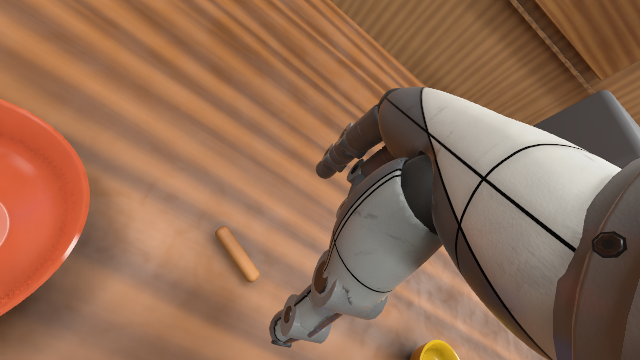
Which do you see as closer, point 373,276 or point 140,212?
point 373,276

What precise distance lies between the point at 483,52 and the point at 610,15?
0.403 meters

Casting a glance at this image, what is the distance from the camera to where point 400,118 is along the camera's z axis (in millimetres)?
107

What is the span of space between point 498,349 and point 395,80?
514 mm

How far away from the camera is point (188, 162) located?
11.70 inches

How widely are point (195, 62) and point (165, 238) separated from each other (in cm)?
21.7

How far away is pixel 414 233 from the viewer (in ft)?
0.275

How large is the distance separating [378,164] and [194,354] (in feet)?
0.679

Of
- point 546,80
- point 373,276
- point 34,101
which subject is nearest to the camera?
point 373,276

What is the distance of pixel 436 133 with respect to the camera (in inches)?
3.37

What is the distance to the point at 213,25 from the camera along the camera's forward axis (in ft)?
1.313

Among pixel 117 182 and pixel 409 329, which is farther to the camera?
pixel 409 329

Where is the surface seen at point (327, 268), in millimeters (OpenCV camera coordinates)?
(3, 32, 108)

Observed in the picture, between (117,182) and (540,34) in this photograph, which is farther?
(540,34)

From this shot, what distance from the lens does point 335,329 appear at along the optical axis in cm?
30.8

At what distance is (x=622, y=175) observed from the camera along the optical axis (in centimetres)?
5.1

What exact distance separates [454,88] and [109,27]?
1.465m

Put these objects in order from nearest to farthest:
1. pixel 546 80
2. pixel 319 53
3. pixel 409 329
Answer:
1. pixel 409 329
2. pixel 319 53
3. pixel 546 80

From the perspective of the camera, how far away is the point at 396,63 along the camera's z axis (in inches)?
26.46

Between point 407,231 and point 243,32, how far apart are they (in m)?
0.434

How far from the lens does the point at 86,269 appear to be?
0.218 m

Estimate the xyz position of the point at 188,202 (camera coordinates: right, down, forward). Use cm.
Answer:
(-12.5, 2.1, 28.0)

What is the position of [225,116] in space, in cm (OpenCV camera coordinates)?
(-11.1, -7.4, 34.7)
